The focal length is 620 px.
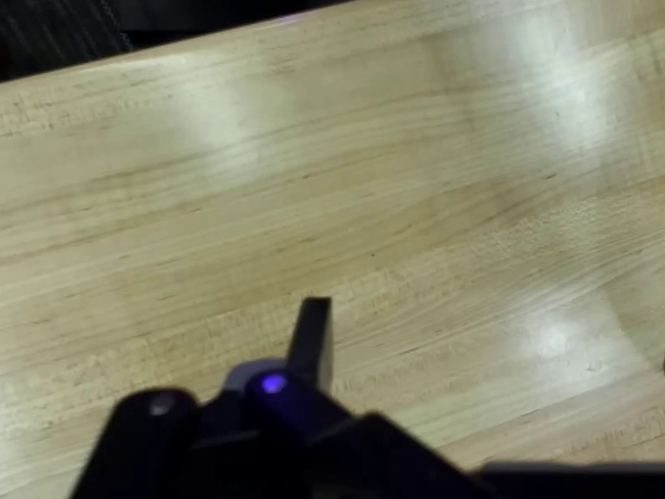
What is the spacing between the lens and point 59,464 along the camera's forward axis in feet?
1.016

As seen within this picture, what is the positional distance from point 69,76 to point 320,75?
0.115m

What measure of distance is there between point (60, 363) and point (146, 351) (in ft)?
0.127

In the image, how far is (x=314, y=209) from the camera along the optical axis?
0.313m

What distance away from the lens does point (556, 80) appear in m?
0.321

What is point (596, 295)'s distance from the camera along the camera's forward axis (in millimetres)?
334

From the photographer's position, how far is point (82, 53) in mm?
1088

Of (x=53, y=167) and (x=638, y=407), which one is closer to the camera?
(x=53, y=167)

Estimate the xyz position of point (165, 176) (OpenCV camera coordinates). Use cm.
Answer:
(-7.9, -3.5, 30.3)

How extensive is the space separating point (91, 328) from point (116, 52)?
909 mm

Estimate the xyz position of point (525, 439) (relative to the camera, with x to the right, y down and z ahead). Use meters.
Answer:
(0.108, 0.107, 0.336)

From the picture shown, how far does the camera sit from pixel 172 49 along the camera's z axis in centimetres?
30.1

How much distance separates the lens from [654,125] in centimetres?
32.9

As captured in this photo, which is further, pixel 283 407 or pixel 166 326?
pixel 166 326

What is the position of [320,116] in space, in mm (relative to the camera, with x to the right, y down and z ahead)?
(-5, -66, 309)

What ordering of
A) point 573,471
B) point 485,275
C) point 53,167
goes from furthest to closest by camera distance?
point 485,275 > point 53,167 > point 573,471

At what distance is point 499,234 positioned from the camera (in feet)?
1.065

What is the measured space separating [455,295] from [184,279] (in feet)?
0.455

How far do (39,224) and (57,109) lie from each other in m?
0.053

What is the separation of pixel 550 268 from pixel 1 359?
10.93 inches

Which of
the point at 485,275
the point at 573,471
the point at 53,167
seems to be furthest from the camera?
the point at 485,275

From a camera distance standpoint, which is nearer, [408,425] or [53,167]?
[53,167]

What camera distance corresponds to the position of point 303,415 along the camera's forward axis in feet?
0.344
